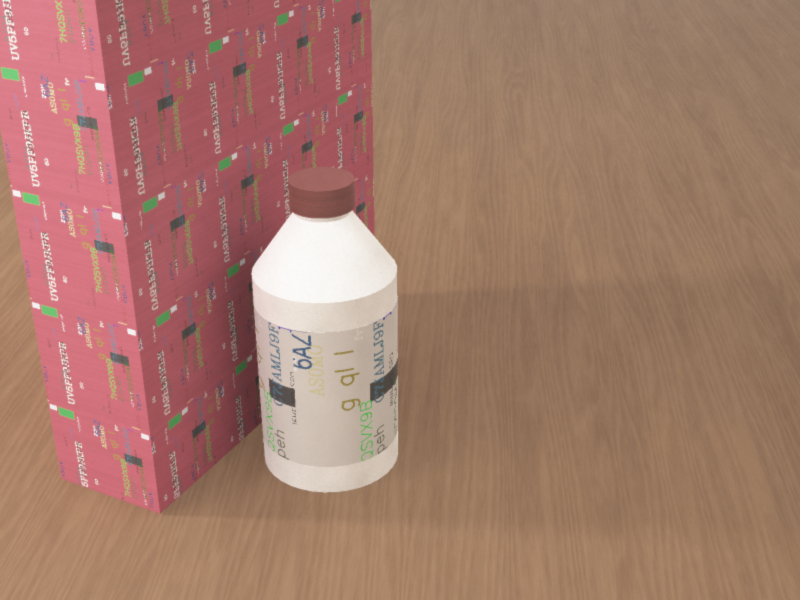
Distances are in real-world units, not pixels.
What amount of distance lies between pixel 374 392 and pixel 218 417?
0.084 m

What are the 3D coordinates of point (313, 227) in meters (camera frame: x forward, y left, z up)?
(0.506, 0.039, 0.032)

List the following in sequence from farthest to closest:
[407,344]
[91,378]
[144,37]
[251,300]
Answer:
[407,344], [251,300], [91,378], [144,37]

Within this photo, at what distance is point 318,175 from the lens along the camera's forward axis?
1.687 ft

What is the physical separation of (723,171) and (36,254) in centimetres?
60.9

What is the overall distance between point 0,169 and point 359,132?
43.4 cm

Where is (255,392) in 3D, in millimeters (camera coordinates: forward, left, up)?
(589, 75, -48)

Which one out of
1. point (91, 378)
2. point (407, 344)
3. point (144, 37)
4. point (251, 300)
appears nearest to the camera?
point (144, 37)

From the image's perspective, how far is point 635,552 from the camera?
50.9 centimetres

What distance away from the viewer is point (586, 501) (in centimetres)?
54.2

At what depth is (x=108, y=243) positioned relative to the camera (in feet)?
1.555

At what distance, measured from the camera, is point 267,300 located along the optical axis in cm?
51.3

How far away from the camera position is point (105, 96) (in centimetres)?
44.1

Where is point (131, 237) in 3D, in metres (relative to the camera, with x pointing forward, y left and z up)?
(0.472, 0.112, 0.026)

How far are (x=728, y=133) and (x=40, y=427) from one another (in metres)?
0.668

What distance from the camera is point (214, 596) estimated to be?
48.5cm

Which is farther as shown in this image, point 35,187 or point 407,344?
point 407,344

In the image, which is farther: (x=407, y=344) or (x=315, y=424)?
(x=407, y=344)

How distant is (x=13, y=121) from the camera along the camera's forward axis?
1.541 feet

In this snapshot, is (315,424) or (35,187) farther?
(315,424)

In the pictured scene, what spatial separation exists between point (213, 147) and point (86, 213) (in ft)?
0.224

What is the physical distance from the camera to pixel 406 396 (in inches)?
24.62

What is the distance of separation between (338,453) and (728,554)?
18.3cm
